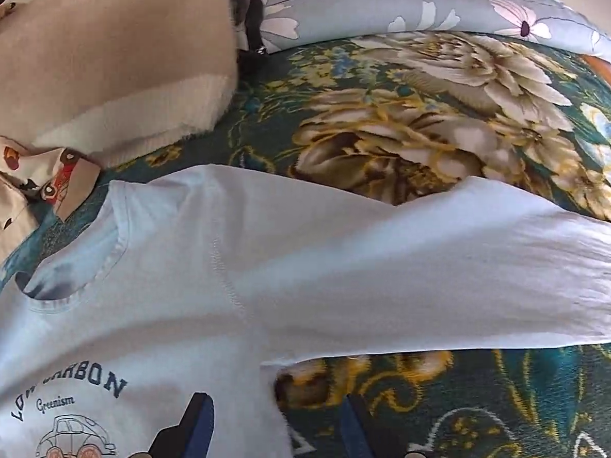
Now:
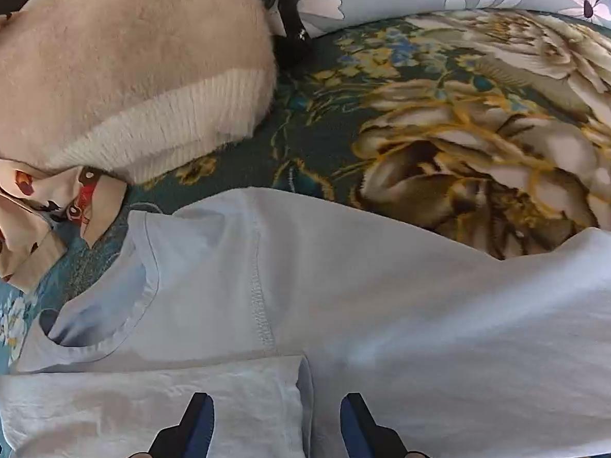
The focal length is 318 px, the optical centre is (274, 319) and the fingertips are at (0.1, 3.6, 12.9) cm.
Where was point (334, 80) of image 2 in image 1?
[283, 88]
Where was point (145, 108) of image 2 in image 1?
[127, 101]
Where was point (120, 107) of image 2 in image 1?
[106, 98]
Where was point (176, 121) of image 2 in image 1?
[151, 114]
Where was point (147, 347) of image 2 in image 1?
[117, 290]
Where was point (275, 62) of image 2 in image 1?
[237, 71]
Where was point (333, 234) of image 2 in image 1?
[274, 195]
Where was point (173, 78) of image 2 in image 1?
[154, 77]
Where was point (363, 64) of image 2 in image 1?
[308, 76]
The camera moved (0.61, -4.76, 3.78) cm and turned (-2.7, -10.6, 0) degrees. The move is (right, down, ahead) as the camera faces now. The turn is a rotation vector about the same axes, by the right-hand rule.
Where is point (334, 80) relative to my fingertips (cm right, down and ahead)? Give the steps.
In image 1: (283, 88)
Lens distortion: too large to triangulate
Estimated depth ≈ 19.2 cm
Right of the camera ≈ 4.7 cm
Down from the camera ≈ -18.5 cm
From the fingertips = (right, down, depth) - fingertips = (4.7, -18.5, 19.2) - (0.1, 3.6, 12.9) = (4.6, -22.1, 6.3) cm
Between the fingers? no
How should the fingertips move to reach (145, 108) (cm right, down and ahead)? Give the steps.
In image 1: (127, 101)
Lens distortion: too large to triangulate
Estimated depth ≈ 19.5 cm
Right of the camera ≈ -10.2 cm
Down from the camera ≈ -16.7 cm
From the fingertips = (right, down, depth) - fingertips = (-10.2, -16.7, 19.5) - (0.1, 3.6, 12.9) = (-10.3, -20.3, 6.6) cm
Between the fingers? no
